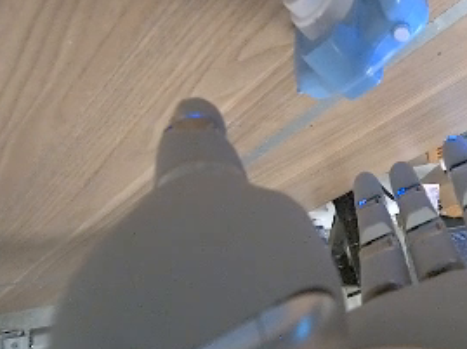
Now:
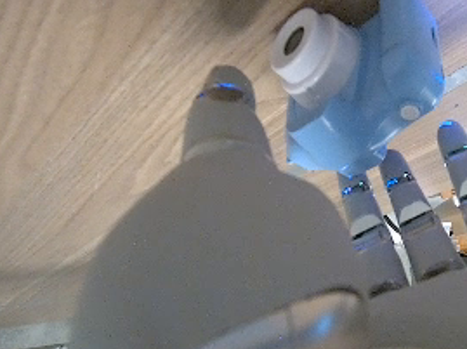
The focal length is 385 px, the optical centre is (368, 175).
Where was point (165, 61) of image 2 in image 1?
[190, 6]
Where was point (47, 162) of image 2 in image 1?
[79, 112]
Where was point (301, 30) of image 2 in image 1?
out of view
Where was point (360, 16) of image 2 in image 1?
out of view
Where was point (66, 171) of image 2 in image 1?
[94, 122]
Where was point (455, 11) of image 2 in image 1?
out of view
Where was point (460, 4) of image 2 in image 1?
out of view
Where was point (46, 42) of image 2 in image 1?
out of view
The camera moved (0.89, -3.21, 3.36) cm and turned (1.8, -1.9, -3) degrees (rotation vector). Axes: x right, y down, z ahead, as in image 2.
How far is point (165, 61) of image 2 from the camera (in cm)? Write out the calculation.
Same point in image 1: (190, 6)
Lens distortion: small, but non-square pixels can throw off triangulation
Depth ~ 17.0 cm
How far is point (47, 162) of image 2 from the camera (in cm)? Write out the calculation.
Same point in image 1: (79, 112)
Lens distortion: small, but non-square pixels can throw off triangulation
Depth ~ 22.1 cm
